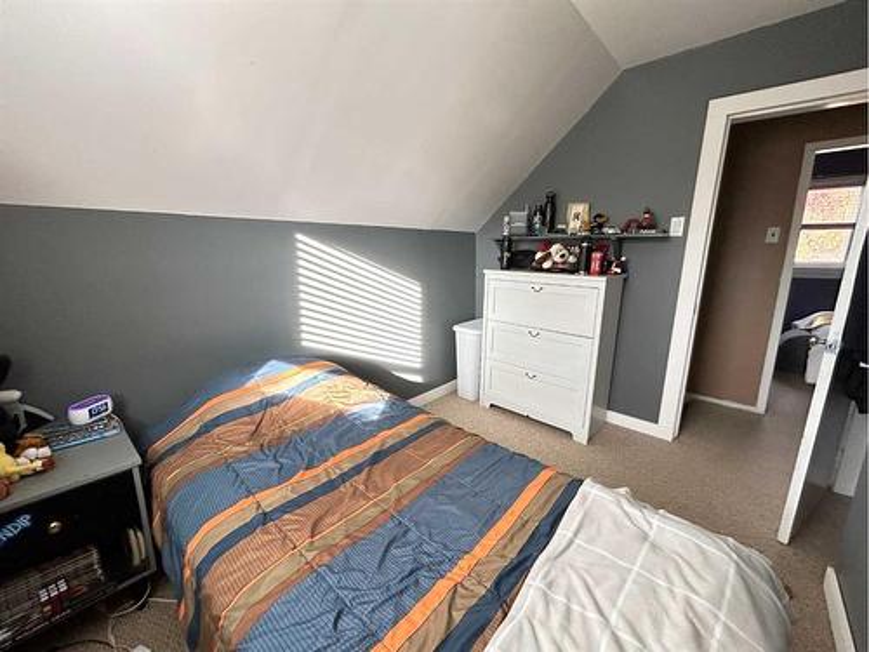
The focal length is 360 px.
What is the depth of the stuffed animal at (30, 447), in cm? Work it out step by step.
Edge pixels: (14, 452), (52, 452)
Physical span ≈ 12.8 cm
Span in the image = 52 - 14 = 38 px
Depth = focal length × physical span / span in the image = 360 × 12.8 / 38 = 121.3 cm
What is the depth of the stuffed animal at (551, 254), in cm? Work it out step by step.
Edge pixels: (534, 256), (570, 256)
Physical span ≈ 26.0 cm
Span in the image = 570 - 534 = 36 px
Depth = focal length × physical span / span in the image = 360 × 26.0 / 36 = 260.0 cm
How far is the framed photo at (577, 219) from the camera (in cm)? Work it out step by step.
Edge pixels: (578, 202), (578, 233)
Physical span ≈ 22.9 cm
Span in the image = 233 - 202 = 31 px
Depth = focal length × physical span / span in the image = 360 × 22.9 / 31 = 265.9 cm
